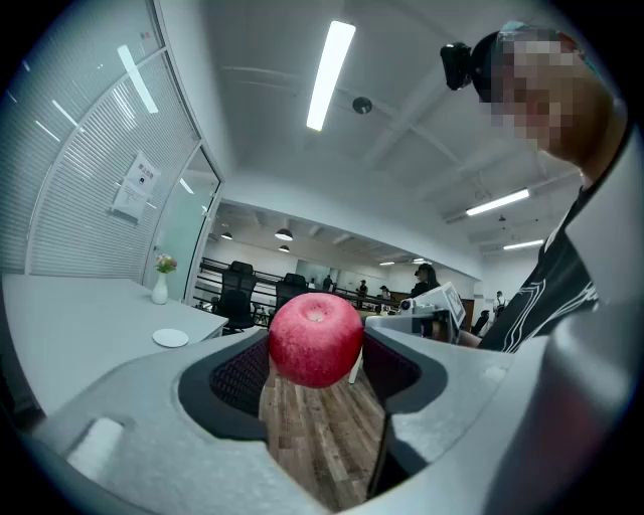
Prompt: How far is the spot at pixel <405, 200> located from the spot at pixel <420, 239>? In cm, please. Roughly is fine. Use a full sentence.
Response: Measured point to point, the spot at pixel <405, 200> and the spot at pixel <420, 239> are 101 cm apart.

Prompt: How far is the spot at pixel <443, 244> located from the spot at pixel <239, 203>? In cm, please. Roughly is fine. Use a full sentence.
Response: Measured point to point, the spot at pixel <443, 244> and the spot at pixel <239, 203> are 491 cm apart.

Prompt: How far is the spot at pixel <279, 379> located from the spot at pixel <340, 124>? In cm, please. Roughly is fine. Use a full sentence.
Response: Measured point to point, the spot at pixel <279, 379> and the spot at pixel <340, 124> are 372 cm apart.

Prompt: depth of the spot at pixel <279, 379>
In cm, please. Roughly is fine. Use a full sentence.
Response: The spot at pixel <279, 379> is at a depth of 132 cm.

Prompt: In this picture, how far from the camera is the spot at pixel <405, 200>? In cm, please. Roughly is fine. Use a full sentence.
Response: The spot at pixel <405, 200> is at a depth of 323 cm.

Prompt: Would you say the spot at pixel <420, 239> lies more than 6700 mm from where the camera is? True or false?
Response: false

